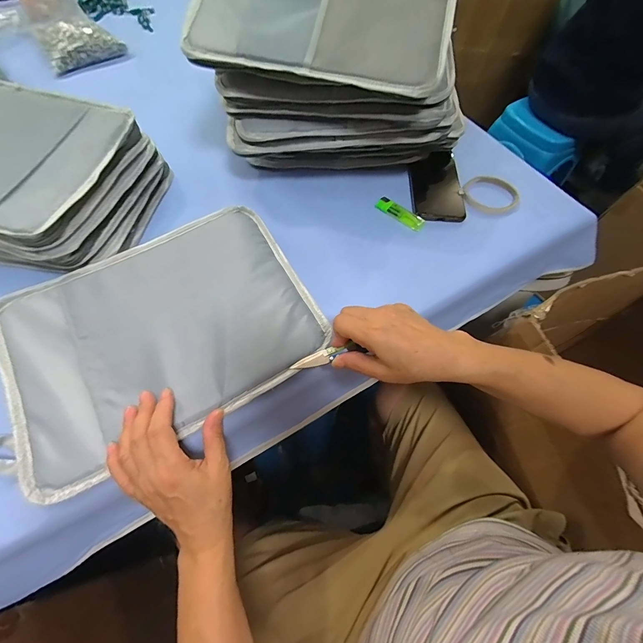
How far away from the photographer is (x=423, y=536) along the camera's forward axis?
0.427 meters

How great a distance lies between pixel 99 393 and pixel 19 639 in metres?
0.277

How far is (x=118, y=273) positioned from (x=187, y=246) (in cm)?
8.3

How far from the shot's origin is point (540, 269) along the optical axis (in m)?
0.539

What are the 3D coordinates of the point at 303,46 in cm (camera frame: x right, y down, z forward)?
(-2.0, -31.8, 37.2)

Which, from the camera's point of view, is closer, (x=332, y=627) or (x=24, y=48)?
(x=332, y=627)

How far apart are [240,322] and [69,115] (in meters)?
0.381

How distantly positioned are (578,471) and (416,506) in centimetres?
21.4

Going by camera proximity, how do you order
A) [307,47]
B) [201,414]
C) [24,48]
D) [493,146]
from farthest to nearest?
[24,48]
[493,146]
[307,47]
[201,414]

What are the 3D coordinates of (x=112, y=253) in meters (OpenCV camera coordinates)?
(-0.271, -0.088, 0.418)

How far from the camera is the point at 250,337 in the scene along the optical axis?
1.214 ft

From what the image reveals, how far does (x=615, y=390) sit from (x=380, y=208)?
36.7 centimetres

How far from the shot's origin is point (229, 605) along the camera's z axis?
0.888 ft

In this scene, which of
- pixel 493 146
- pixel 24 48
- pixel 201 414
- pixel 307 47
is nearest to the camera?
pixel 201 414

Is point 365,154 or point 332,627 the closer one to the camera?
point 332,627

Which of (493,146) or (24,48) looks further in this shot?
(24,48)

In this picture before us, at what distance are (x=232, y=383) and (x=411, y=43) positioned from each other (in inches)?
17.46

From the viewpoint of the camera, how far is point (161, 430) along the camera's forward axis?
0.283 metres

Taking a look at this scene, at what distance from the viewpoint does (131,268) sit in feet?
1.248

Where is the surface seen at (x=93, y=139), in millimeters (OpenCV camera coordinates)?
(-295, -236, 417)

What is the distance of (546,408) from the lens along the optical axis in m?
0.308

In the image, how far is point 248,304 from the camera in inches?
15.11

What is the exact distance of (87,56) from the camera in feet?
2.154
